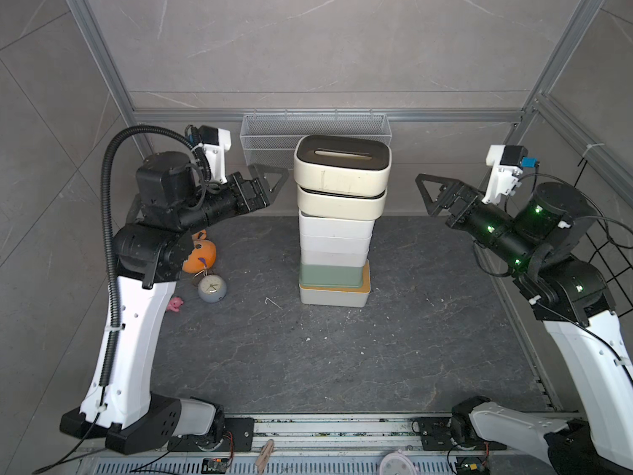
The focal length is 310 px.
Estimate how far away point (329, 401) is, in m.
0.804
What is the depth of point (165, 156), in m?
0.399
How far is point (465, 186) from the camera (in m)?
0.456
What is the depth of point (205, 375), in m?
0.846
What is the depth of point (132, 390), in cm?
37.7
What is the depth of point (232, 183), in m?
0.471
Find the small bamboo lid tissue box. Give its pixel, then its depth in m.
(320, 258), 0.827 m
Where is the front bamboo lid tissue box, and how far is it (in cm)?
(311, 245), 78.1 cm
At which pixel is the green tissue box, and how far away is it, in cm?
(310, 275), 88.5 cm
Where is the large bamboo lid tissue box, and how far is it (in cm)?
(341, 296), 96.1 cm
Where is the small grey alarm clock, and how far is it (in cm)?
(212, 288), 96.9 cm
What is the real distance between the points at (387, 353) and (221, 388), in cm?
47.3
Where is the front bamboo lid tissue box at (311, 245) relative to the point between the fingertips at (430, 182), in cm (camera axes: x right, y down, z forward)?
-21.4, 11.6, 22.6
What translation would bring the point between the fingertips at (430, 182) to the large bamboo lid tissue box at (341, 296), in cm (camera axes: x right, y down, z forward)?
-12.0, 28.0, 40.7
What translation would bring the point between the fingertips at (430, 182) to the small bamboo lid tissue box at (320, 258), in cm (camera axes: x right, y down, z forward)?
-19.1, 15.1, 27.3
